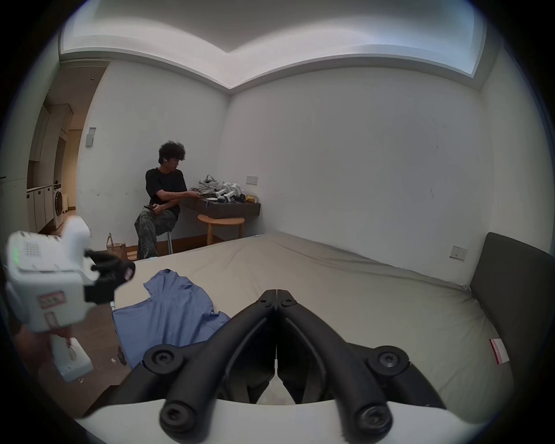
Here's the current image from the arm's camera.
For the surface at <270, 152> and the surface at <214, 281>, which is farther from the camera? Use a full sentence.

Of the surface at <270, 152> and the surface at <214, 281>, the one sitting further away is the surface at <270, 152>.

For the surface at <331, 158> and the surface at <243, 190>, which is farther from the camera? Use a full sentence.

Of the surface at <331, 158> and the surface at <243, 190>, the one sitting further away is the surface at <243, 190>.

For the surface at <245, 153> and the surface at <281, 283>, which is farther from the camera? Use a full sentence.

Of the surface at <245, 153> and the surface at <281, 283>, the one sitting further away is the surface at <245, 153>.

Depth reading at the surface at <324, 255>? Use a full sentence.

The z-distance from the camera to the surface at <324, 255> is 4 ft.

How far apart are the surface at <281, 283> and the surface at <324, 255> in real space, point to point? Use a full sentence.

The surface at <324, 255> lies at a distance from the surface at <281, 283> of about 2 ft.

